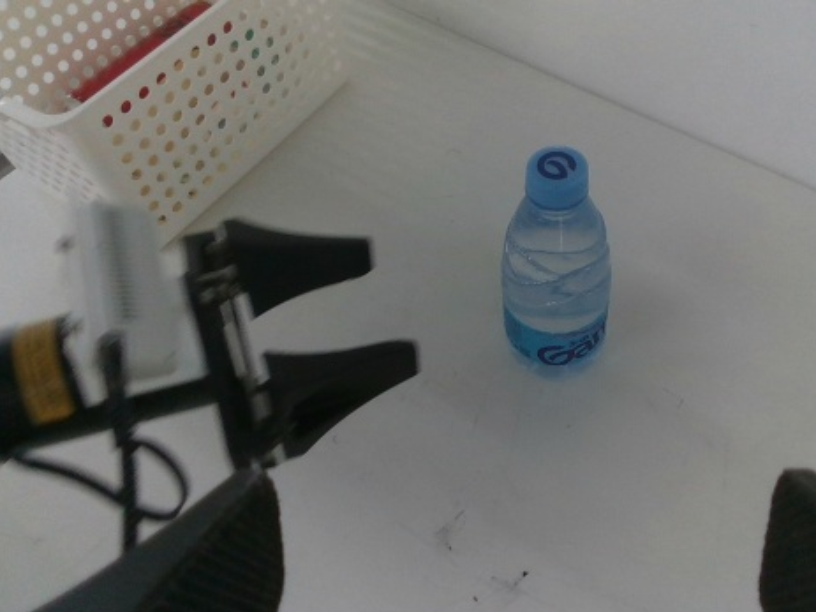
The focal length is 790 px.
### Is the bottle leftwards compared to the claw? Write 1 for yes and 0 for no.
0

### how far ahead of the gripper tips is the bottle along its axis
Report lengths in centimetres.
30.8 centimetres

